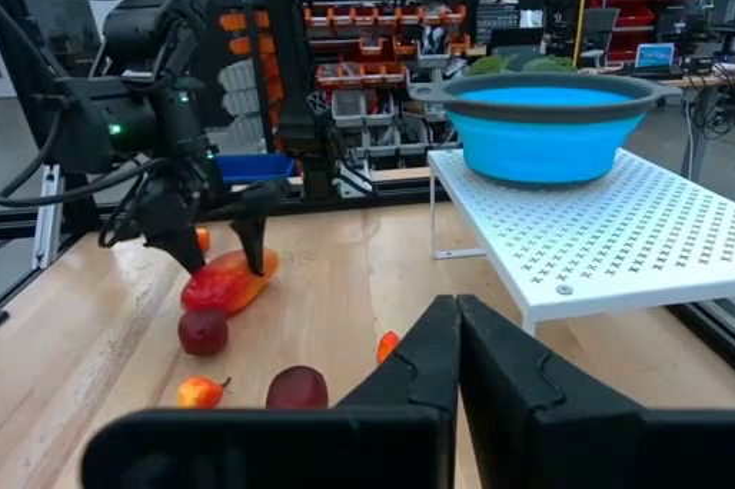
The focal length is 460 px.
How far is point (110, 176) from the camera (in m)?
0.403
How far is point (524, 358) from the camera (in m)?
0.072
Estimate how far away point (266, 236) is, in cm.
67.3
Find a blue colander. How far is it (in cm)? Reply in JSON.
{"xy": [544, 123], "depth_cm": 36.2}
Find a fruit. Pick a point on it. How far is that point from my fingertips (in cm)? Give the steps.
Where the fingertips would meet: at (453, 313), depth ≈ 10.9 cm
Fruit: at (299, 383), depth ≈ 34.8 cm
Forward = object depth − fingertip depth = 34.8 − 10.9 = 23.9 cm
Right of the fingertips ≈ -9.2 cm
Down from the fingertips ≈ 9.4 cm
Distance = √(forward² + right² + down²) = √(23.9² + (-9.2)² + 9.4²) = 27.3 cm
